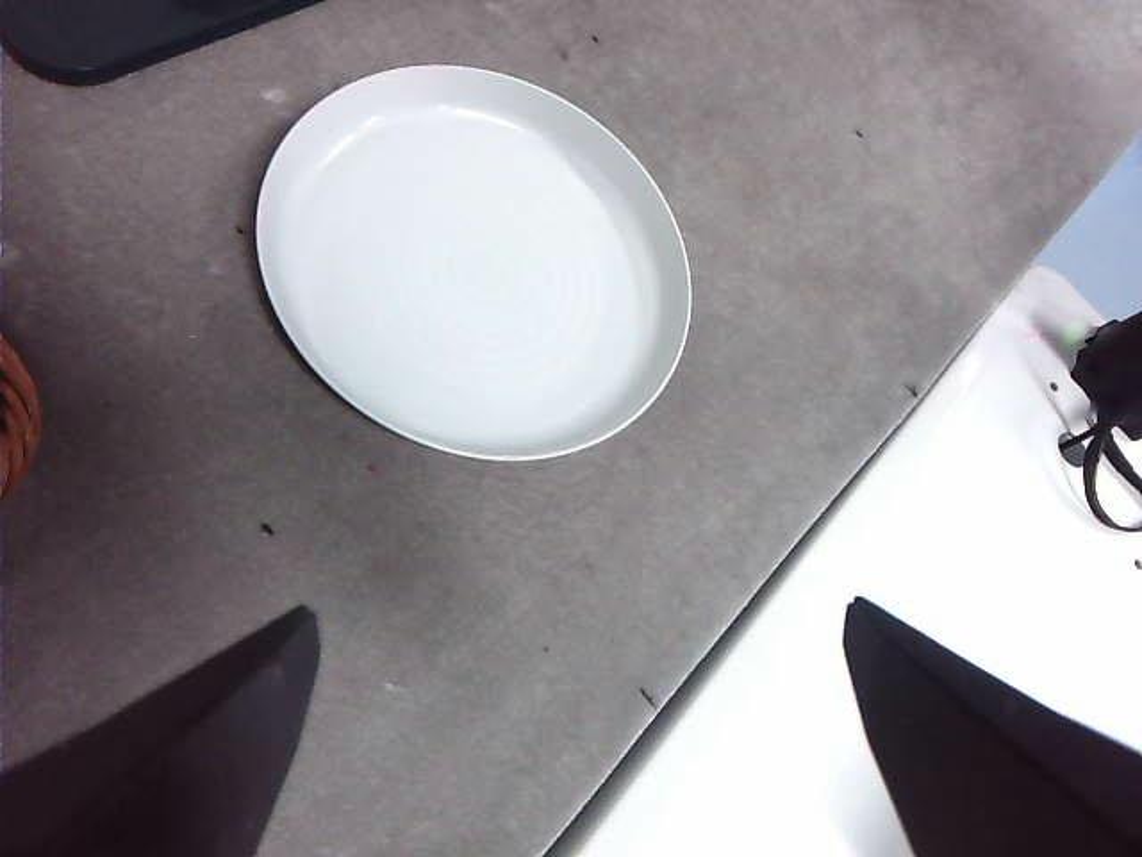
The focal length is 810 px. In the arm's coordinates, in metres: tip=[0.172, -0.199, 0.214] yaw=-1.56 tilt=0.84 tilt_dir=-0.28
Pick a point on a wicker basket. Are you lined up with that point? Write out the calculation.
Wicker basket: pixel (22, 411)
Spot straight below the gripper: (422, 731)
Offset right in the picture ≈ -0.125 m
Offset up in the picture ≈ 0.074 m
Picture right, in the arm's axes = (cos(yaw), sin(yaw)) = (cos(-1.56), sin(-1.56)) = (0.011, -1.000)
Picture up, in the arm's axes = (-sin(yaw), cos(yaw)) = (1.000, 0.011)
Move = offset right × picture right + offset up × picture up = -0.125 × (0.011, -1.000) + 0.074 × (1.000, 0.011) = (0.073, 0.126) m
Goal = tip + move = (0.172, -0.199) + (0.073, 0.126) = (0.245, -0.073) m
Length of the move = √(0.073² + 0.126²) = 0.146 m
Lined up (within 0.02 m)? 0.146 ≥ 0.02, so no
